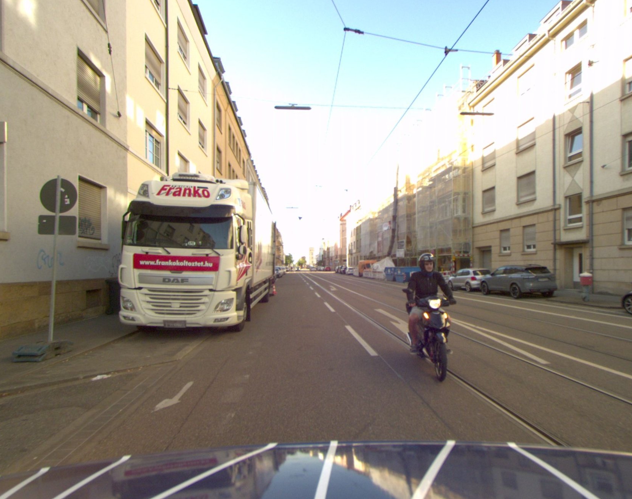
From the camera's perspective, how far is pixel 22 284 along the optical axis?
759 cm

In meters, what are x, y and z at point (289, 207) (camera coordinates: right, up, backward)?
(-3.16, 5.14, -43.71)

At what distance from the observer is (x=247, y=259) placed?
9.18 metres

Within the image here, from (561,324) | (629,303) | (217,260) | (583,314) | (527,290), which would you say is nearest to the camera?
(217,260)

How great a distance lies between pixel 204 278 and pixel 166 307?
0.95m

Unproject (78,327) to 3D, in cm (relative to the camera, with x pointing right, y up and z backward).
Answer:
(-608, -202, -914)

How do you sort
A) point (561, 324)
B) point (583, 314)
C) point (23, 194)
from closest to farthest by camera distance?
point (23, 194)
point (561, 324)
point (583, 314)

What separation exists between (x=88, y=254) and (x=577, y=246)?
68.2 ft

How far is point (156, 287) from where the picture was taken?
7106 mm

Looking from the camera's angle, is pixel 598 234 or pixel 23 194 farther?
pixel 598 234

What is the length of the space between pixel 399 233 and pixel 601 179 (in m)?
25.1

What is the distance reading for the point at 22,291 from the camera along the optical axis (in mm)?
7550

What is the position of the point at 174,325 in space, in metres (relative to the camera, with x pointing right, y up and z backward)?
(-2.85, -1.55, -7.11)

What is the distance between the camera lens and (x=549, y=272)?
15361 millimetres

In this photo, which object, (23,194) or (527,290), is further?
(527,290)

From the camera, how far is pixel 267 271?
14.3 m

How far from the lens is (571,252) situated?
17697mm

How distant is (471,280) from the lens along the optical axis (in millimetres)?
20429

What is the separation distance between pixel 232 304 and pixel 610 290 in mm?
17014

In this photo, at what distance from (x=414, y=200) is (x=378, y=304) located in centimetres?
2928

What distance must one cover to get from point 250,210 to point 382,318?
4.97 metres

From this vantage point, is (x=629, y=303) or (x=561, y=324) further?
(x=629, y=303)

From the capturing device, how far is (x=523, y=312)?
459 inches
